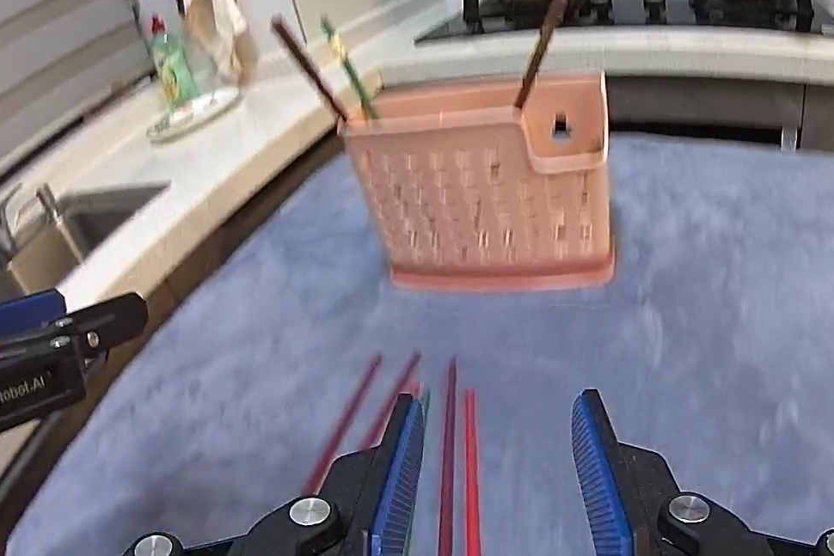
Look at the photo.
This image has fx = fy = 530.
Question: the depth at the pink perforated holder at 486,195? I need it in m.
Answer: The z-distance from the camera to the pink perforated holder at 486,195 is 0.368 m.

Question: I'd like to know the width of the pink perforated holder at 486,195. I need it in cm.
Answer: The real width of the pink perforated holder at 486,195 is roughly 17.7 cm.

